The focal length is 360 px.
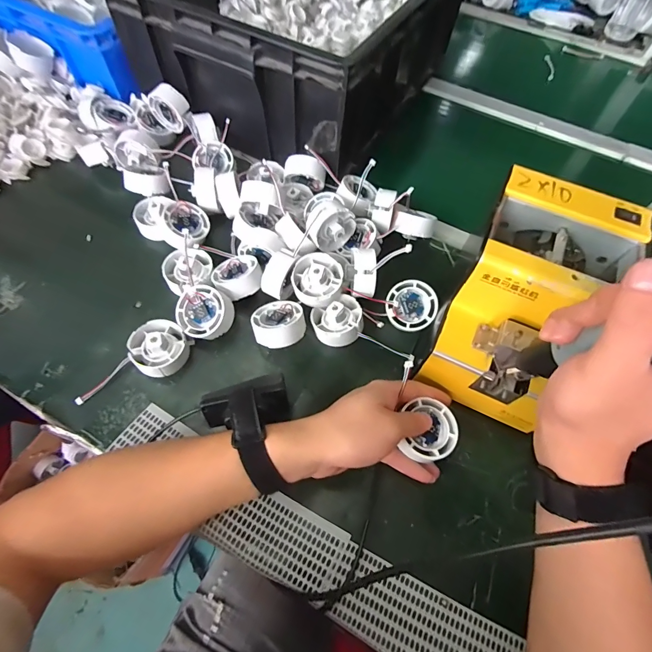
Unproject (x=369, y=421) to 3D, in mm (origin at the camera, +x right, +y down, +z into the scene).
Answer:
(33, 74, 281)

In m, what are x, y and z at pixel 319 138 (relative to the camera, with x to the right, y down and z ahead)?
(-0.008, -0.236, 0.459)

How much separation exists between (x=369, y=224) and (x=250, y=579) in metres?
0.454

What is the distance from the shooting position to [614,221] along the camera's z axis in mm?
308

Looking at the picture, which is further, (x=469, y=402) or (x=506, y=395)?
(x=469, y=402)

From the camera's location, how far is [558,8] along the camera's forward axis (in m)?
0.844

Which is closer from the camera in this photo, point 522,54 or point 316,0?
point 316,0

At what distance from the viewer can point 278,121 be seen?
18.07 inches

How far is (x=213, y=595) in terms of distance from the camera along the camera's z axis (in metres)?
0.448

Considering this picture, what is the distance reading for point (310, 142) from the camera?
18.26 inches

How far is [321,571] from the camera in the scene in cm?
30.0

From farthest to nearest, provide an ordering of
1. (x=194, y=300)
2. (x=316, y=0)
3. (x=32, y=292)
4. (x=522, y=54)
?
1. (x=522, y=54)
2. (x=316, y=0)
3. (x=32, y=292)
4. (x=194, y=300)

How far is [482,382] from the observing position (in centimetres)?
32.1

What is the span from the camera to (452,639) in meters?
0.268

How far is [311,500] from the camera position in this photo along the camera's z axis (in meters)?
0.321

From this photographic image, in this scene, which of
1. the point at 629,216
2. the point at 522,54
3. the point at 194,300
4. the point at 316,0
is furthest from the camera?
the point at 522,54

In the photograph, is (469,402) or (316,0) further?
(316,0)

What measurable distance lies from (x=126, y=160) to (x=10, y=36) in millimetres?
249

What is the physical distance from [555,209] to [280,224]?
280 millimetres

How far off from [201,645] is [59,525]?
0.900 ft

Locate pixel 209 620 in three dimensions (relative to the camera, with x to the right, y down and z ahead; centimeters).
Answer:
(-13.7, 34.6, 42.9)

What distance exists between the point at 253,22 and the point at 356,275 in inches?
18.85

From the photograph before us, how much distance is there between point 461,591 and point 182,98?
63.6 cm
